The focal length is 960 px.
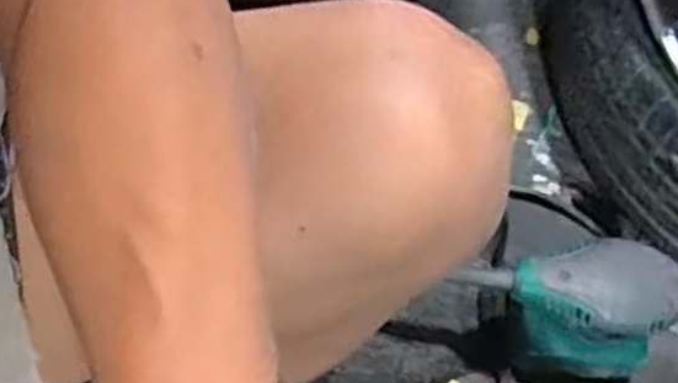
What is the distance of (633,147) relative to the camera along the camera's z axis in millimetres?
785

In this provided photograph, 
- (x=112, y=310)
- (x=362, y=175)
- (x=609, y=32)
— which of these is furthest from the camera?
(x=609, y=32)

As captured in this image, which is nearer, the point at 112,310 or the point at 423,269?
the point at 112,310

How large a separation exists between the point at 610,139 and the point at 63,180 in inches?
24.13

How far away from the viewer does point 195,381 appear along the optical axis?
264 millimetres

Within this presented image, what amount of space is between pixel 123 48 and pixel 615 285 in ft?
1.661

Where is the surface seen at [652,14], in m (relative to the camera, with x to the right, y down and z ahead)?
(0.221, -0.124, 0.742)

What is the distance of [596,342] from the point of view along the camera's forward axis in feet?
2.335

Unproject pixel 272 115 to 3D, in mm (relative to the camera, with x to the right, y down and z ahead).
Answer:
(-21, -24, 305)

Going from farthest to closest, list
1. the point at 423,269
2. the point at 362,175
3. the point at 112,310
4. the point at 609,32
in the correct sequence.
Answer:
1. the point at 609,32
2. the point at 423,269
3. the point at 362,175
4. the point at 112,310

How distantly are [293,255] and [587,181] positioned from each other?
1.900ft

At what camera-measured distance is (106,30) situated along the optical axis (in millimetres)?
275

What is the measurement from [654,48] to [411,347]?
28.5cm

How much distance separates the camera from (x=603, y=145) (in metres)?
0.819

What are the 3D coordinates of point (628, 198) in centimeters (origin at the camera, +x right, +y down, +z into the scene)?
(22.8, 0.8, 80.8)

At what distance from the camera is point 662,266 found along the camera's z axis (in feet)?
2.336

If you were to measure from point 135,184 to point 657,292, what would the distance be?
20.30 inches

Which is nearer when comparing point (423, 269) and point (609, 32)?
point (423, 269)

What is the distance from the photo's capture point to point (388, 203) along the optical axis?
31.4 cm

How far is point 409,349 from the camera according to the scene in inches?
30.70

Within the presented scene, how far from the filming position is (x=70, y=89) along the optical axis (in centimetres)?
27.3

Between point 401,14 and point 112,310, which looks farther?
point 401,14
